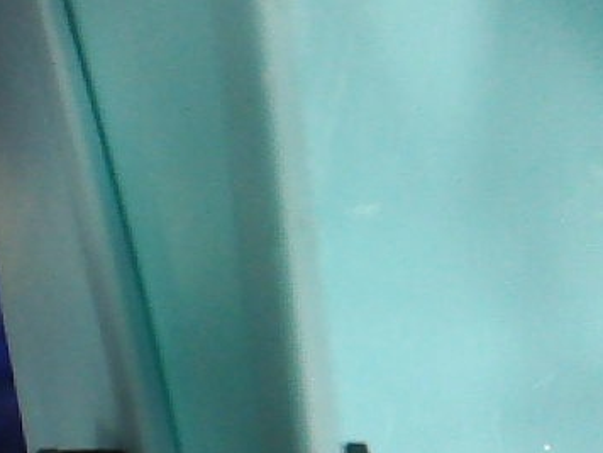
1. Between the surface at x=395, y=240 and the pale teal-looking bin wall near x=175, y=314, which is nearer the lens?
The pale teal-looking bin wall near x=175, y=314.
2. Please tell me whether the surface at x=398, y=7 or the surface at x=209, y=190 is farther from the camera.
The surface at x=398, y=7.
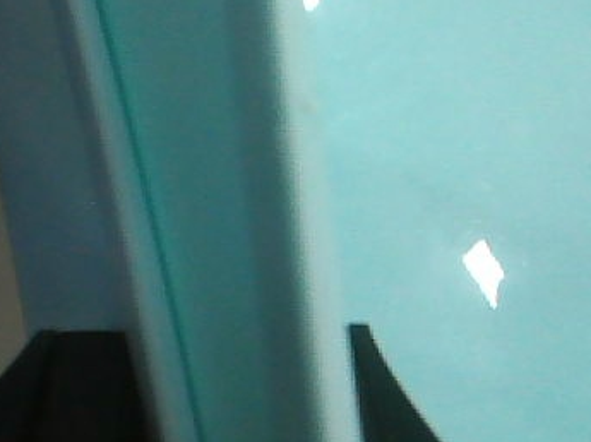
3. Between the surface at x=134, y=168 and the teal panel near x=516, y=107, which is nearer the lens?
The surface at x=134, y=168.
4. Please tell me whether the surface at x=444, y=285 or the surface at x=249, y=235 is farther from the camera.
The surface at x=444, y=285.
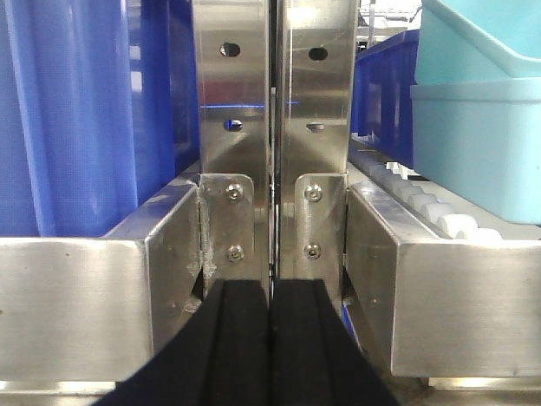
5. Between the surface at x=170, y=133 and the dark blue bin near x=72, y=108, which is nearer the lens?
The dark blue bin near x=72, y=108.
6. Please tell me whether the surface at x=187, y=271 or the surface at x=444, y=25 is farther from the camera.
The surface at x=444, y=25.
